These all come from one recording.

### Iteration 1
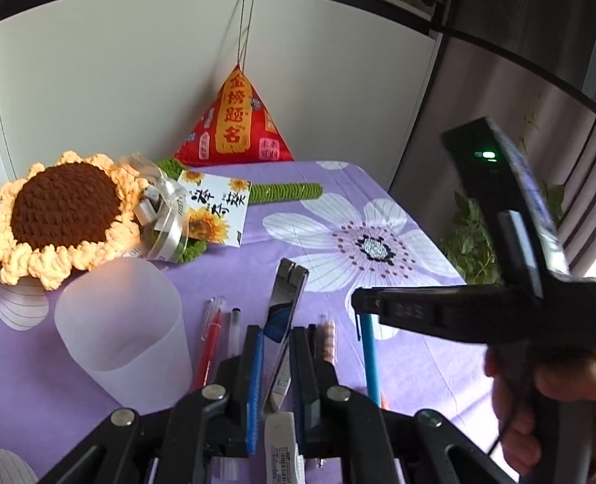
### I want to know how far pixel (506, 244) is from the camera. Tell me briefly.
Roughly 3.8 inches from the viewpoint.

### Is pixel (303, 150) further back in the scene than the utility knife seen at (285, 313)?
yes


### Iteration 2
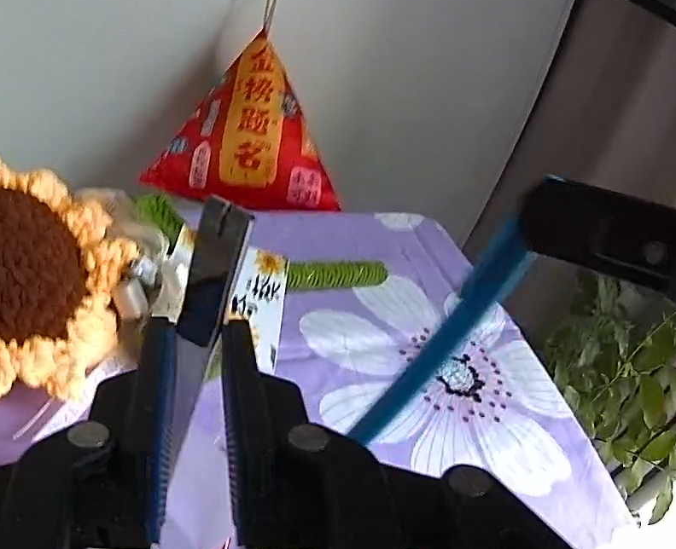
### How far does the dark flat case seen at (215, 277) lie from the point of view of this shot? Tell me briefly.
Roughly 4.8 inches.


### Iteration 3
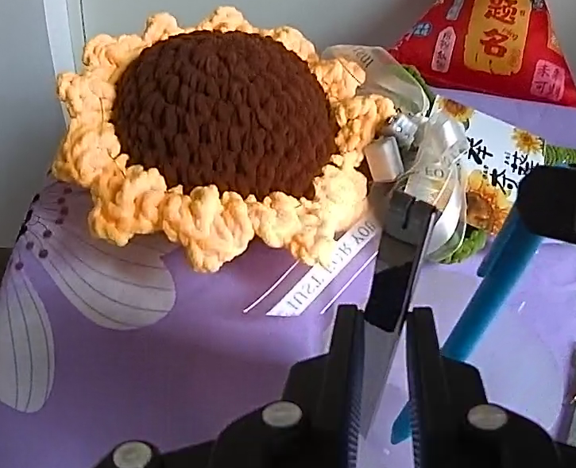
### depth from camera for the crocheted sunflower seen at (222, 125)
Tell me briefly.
Looks like 9.4 inches.

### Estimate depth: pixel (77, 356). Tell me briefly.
Roughly 9.0 inches.

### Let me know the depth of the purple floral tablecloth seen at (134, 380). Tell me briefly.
8.8 inches or so.


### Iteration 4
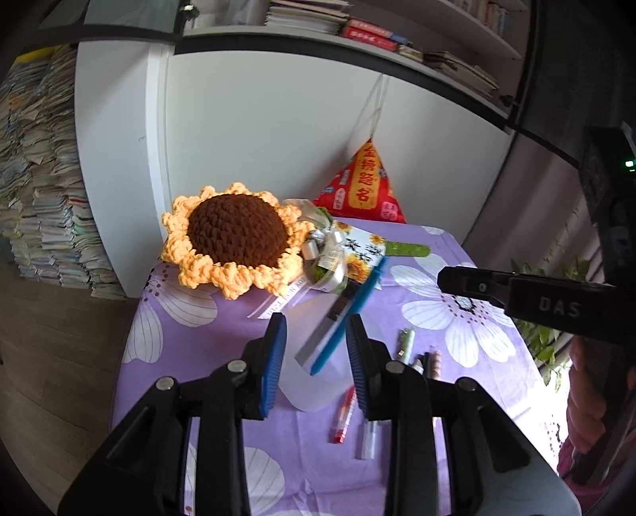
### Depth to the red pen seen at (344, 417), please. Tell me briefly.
About 7.8 inches.

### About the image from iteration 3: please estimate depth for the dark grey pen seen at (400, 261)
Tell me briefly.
The dark grey pen seen at (400, 261) sits about 4.7 inches away.

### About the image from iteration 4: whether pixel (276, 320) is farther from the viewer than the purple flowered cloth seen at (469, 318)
no


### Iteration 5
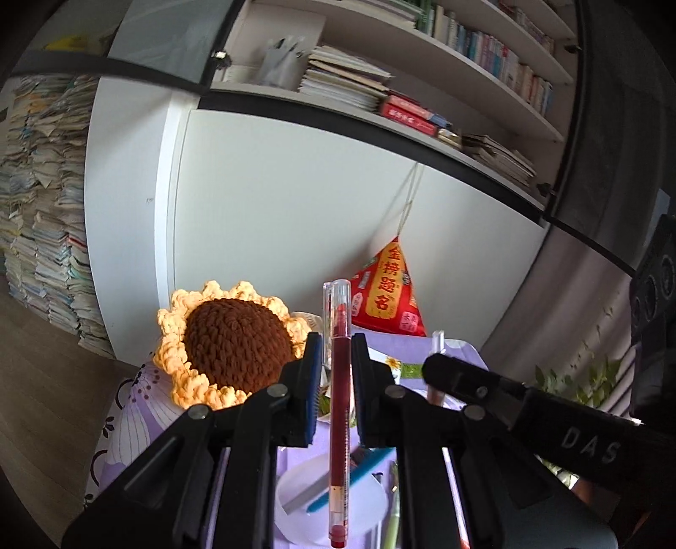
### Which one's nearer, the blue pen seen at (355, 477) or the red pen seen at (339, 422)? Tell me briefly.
The red pen, it seems.

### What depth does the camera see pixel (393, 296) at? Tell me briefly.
Approximately 20.0 inches.

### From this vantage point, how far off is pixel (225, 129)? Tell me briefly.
It's 16.6 inches away.

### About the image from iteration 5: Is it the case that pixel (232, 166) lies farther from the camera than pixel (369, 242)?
no

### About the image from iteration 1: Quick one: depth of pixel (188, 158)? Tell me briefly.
19.0 inches or so.

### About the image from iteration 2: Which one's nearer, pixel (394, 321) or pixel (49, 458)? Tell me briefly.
pixel (49, 458)

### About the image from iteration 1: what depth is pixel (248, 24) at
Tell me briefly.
Approximately 18.1 inches.

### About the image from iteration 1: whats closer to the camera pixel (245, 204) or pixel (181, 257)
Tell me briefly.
Closer: pixel (181, 257)

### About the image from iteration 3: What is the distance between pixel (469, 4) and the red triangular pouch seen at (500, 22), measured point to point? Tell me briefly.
Around 1.6 inches.

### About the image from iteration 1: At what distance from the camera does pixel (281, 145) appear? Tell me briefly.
Approximately 19.6 inches.

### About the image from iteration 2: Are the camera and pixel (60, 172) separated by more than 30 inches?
no

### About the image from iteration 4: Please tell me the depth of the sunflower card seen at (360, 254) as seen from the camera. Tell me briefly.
13.7 inches from the camera.

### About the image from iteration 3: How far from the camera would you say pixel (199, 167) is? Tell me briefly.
Close to 9.4 inches.

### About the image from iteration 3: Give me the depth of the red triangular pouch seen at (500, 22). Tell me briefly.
Looks like 16.6 inches.

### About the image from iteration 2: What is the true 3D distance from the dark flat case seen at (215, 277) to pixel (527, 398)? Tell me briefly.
Approximately 15.6 inches.

